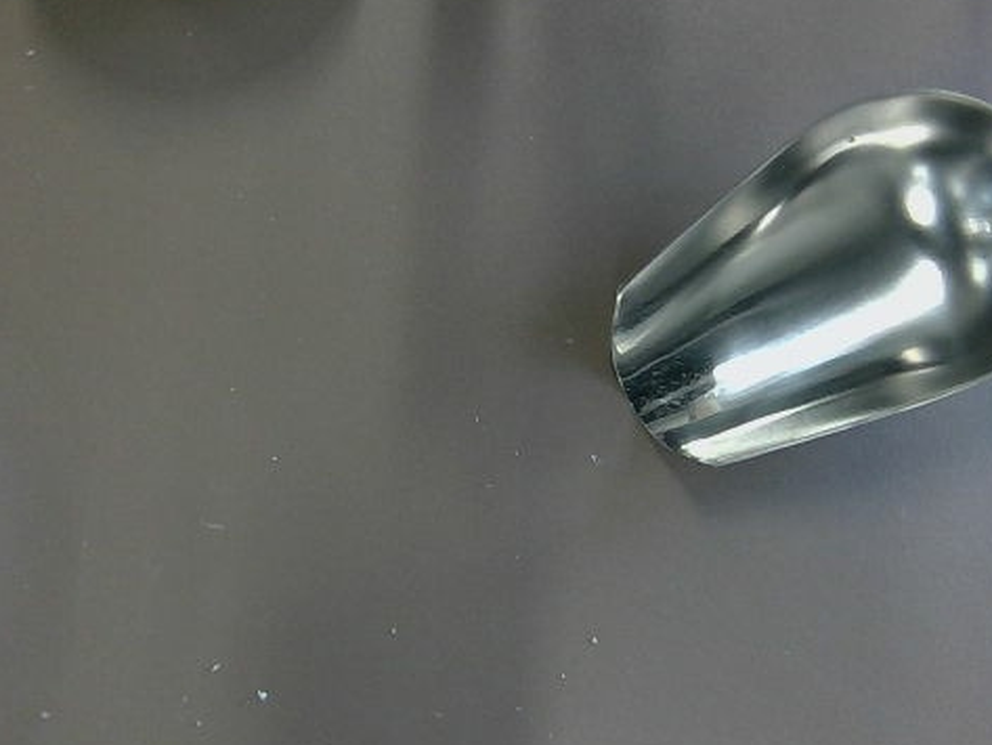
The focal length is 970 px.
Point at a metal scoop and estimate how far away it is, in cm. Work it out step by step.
Pixel: (886, 263)
Opposite edges: (864, 105), (958, 388)
Size in pixels = √((958 - 864)² + (388 - 105)²) = 298 px
Physical size ≈ 9.1 cm
Distance from the camera = focal length · physical size / size in pixels = 970 · 9.1 / 298 = 29.6 cm
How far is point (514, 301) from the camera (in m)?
0.348
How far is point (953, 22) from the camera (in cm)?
34.8
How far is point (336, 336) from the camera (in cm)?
35.2
